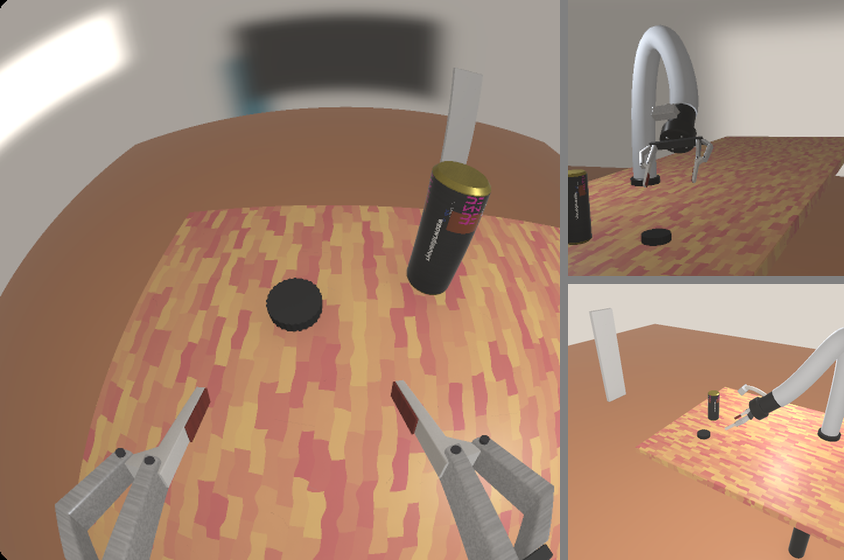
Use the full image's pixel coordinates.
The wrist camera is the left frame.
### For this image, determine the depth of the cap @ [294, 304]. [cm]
Approximately 24.5 centimetres.

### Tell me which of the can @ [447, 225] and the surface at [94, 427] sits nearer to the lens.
It looks like the can @ [447, 225] is nearer.

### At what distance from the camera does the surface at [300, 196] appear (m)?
The surface at [300, 196] sits about 1.808 metres away.

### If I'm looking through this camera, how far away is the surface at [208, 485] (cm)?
It's about 16.0 centimetres away.

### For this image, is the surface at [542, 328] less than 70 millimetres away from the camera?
no

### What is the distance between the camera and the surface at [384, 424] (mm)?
171 millimetres from the camera.

